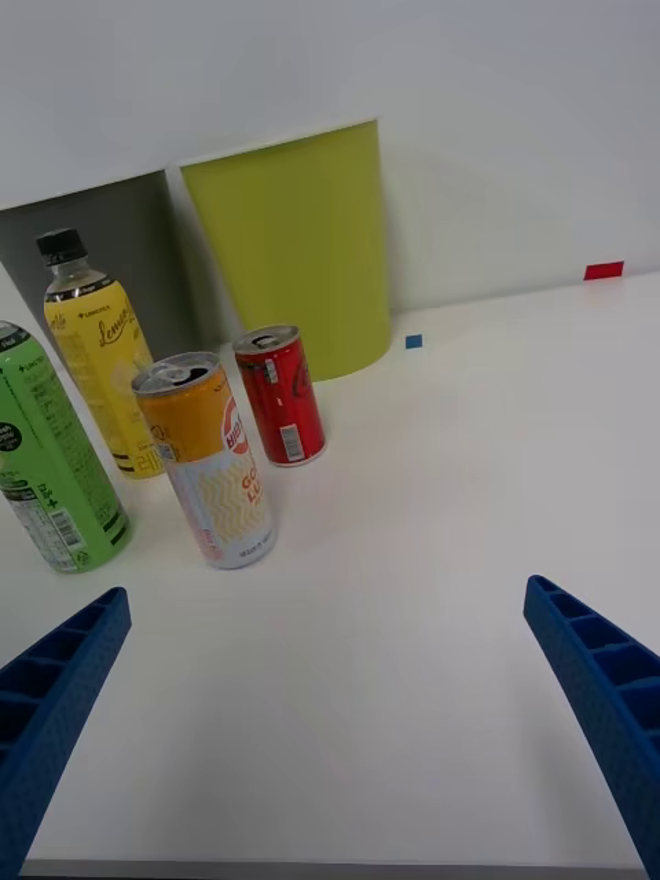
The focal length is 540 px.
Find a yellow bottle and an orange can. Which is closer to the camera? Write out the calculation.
Yellow bottle: pixel (99, 363), depth ≈ 41.8 cm
Orange can: pixel (215, 458), depth ≈ 31.1 cm
Comparison: 31.1 < 41.8
Closer to the camera: orange can
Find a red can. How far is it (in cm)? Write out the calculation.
Location: (282, 398)
Opposite edges: (262, 328), (302, 464)
Apparent size = √((302 - 262)² + (464 - 328)²) = 142 px
True size ≈ 11.4 cm
Distance = focal length × true size / apparent size = 540 × 11.4 / 142 = 43.4 cm
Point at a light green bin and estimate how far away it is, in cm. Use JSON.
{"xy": [296, 244], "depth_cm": 49.6}
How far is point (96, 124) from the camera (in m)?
0.615
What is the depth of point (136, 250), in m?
0.536
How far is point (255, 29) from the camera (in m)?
0.554
